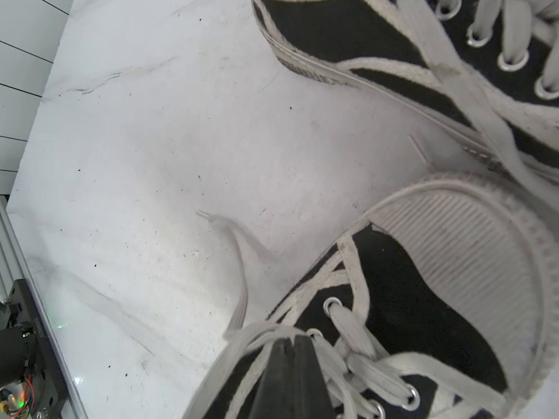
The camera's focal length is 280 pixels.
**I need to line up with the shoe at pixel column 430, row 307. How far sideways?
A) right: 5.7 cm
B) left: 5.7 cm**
A

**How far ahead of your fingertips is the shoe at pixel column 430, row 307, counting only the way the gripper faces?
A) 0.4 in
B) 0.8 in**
B

